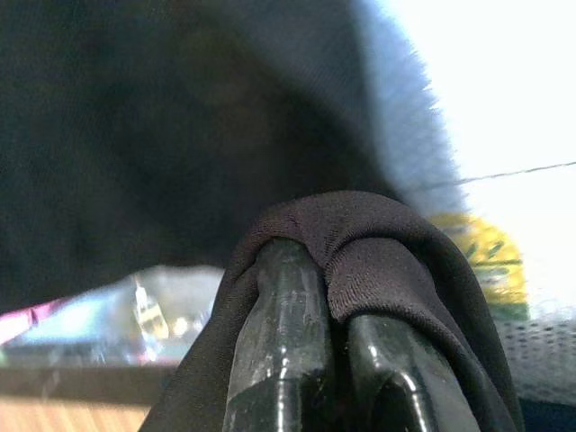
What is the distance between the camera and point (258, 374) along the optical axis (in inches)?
2.18

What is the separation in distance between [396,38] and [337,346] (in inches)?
8.31

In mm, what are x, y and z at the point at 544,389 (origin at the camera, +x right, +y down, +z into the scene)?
(182, 125, 263)

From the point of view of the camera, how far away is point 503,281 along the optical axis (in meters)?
0.24

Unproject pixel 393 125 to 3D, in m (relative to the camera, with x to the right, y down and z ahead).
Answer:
(0.066, -0.059, 0.237)

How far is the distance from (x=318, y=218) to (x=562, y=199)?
199 mm

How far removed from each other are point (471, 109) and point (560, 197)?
73 mm

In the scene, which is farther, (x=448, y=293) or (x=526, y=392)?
(x=526, y=392)

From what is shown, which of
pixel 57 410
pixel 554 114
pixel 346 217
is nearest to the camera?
pixel 346 217

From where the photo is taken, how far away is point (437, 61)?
0.711ft

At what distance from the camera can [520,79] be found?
20.4 centimetres

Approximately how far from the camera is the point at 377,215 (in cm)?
8.5

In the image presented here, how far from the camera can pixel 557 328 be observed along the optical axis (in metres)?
0.24

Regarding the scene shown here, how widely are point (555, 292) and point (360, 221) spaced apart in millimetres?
220

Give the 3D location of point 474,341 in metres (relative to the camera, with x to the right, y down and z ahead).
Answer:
(0.046, 0.031, 0.091)

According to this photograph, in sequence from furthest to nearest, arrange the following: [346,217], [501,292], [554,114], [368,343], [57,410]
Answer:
[57,410]
[501,292]
[554,114]
[346,217]
[368,343]

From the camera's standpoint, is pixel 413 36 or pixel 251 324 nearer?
pixel 251 324

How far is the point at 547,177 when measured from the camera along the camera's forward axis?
0.696ft

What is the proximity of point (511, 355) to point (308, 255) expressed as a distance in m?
0.26

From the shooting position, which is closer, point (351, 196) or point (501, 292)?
point (351, 196)

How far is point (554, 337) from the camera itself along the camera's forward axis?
0.804ft

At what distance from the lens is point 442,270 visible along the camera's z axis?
0.09 m
